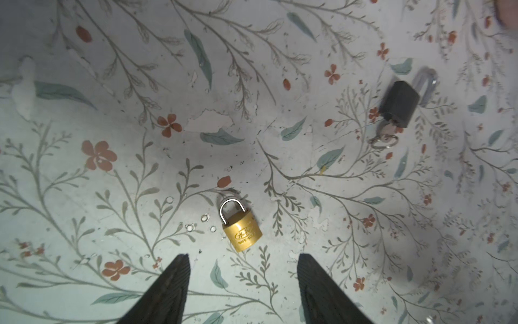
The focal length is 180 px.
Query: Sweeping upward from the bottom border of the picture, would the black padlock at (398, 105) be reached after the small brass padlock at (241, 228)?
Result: yes
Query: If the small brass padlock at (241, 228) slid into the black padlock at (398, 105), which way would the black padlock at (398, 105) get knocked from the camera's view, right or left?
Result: right
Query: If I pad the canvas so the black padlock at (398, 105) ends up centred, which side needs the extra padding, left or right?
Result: right
